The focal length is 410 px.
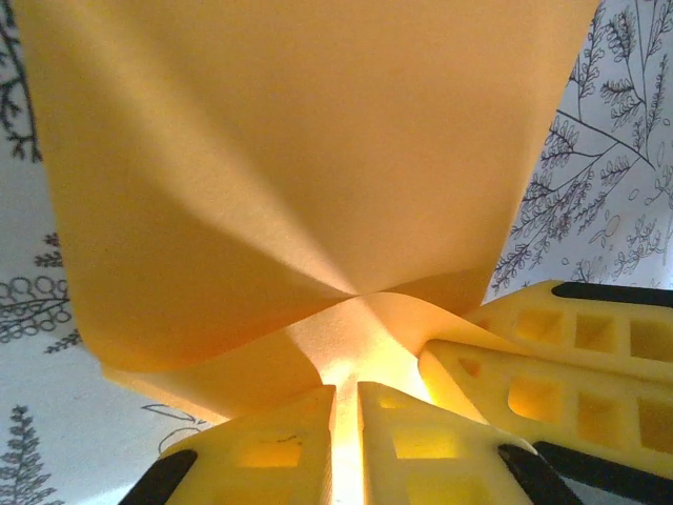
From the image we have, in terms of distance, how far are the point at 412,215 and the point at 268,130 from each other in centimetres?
4.0

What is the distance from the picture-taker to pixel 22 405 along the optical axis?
2.54 inches

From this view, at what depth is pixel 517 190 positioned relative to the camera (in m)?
0.11

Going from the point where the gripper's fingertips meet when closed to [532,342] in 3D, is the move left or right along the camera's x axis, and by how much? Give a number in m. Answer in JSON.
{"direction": "right", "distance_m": 0.044}

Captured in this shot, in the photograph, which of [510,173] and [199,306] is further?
[510,173]

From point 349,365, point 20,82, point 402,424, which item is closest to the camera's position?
point 20,82

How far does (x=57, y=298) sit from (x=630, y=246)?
20.0 cm

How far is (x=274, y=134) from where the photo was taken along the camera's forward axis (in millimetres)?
68

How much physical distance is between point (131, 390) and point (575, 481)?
0.08 m

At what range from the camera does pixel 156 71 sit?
0.06 metres

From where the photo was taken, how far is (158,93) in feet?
0.18

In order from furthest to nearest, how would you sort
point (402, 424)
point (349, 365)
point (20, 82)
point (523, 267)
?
point (523, 267) > point (349, 365) > point (402, 424) > point (20, 82)

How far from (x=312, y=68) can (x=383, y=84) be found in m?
0.01

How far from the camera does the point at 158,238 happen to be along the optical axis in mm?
65

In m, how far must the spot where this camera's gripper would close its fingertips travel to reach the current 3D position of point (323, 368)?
0.01

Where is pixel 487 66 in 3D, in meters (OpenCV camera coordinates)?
(0.031, -0.040, 0.087)

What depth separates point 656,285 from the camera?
0.21m

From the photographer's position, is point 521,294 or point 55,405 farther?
point 521,294

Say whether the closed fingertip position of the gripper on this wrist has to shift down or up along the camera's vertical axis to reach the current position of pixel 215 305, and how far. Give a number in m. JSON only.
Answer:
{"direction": "up", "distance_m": 0.025}

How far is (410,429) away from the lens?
7.1 centimetres

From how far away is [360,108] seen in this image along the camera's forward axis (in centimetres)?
7.5

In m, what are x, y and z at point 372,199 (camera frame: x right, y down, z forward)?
(0.007, -0.011, 0.085)

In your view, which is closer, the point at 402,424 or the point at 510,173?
the point at 402,424

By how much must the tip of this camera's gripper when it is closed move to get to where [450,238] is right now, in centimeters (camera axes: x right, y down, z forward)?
(2.6, -3.8, 1.0)

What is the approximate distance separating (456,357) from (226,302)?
59mm

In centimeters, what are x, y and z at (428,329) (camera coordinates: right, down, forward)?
(2.3, 2.0, 10.5)
